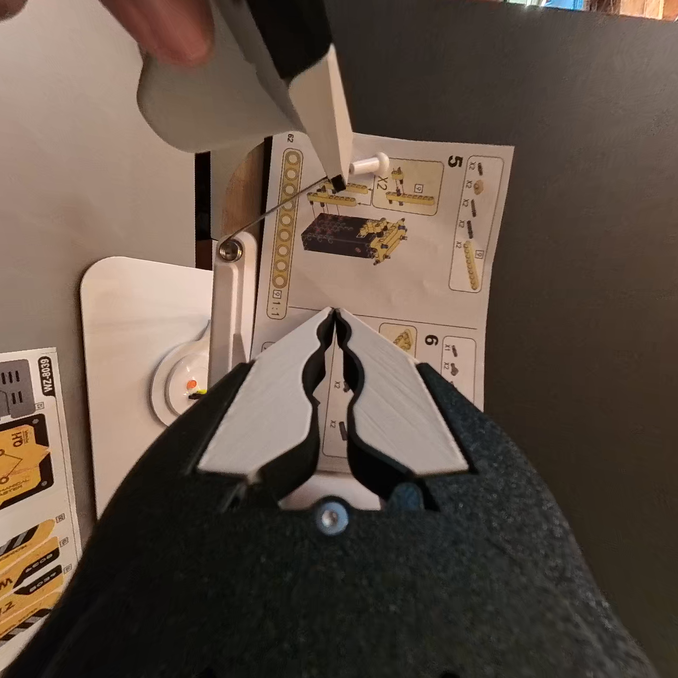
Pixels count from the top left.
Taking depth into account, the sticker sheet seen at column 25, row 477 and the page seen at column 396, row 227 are 270 mm apart.
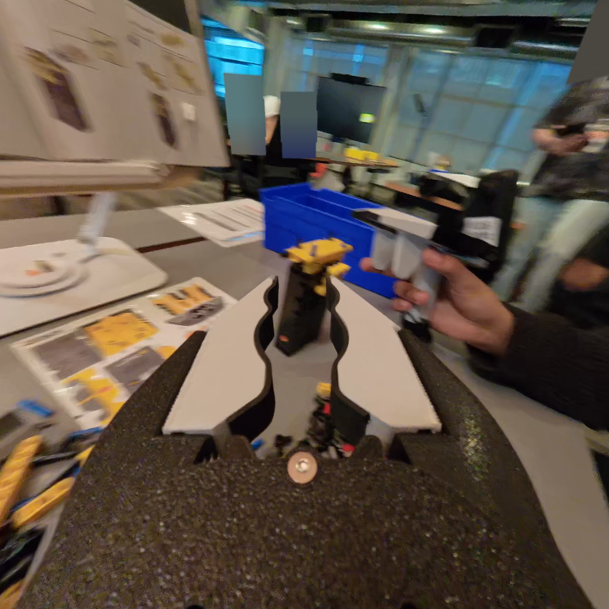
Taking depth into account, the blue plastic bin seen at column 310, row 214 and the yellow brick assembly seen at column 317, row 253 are 224 mm apart.
